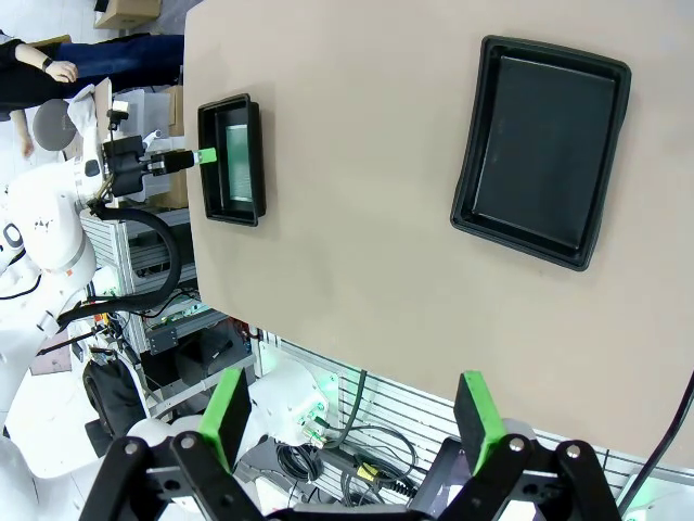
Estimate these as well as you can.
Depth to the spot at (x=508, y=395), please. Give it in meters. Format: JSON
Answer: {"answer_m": 0.403}
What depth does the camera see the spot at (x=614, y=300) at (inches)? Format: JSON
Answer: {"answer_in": 12.2}
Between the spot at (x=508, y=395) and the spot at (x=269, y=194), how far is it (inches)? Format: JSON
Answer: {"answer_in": 16.6}
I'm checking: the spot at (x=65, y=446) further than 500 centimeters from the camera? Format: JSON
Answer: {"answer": false}
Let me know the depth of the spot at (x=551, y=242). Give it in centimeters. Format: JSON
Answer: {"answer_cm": 33.1}
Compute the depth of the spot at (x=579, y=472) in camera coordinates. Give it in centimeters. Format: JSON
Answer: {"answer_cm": 8.5}
